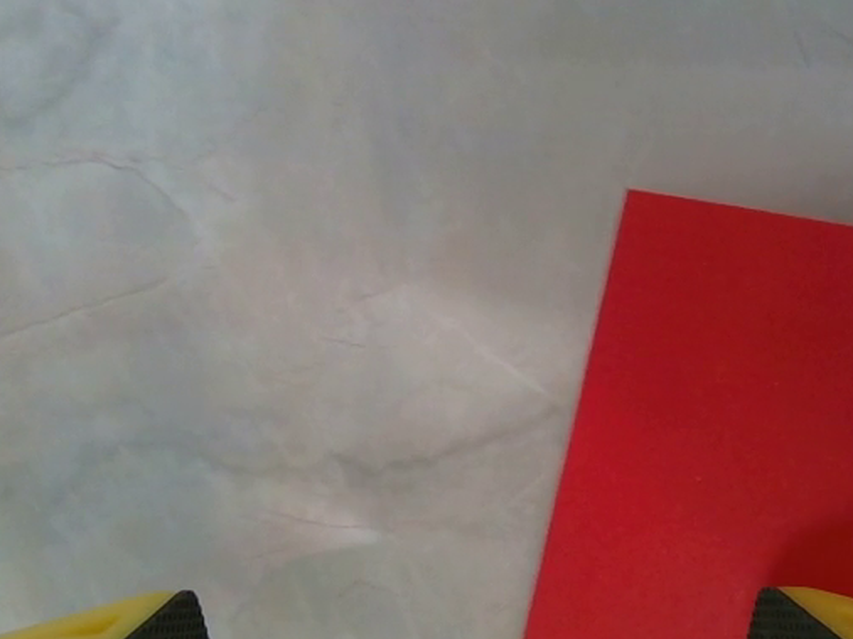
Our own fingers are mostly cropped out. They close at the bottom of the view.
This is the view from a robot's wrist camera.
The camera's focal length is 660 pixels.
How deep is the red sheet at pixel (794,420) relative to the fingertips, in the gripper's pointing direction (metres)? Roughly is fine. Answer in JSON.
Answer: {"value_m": 0.02}
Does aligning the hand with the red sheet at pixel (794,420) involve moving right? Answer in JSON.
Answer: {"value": true}
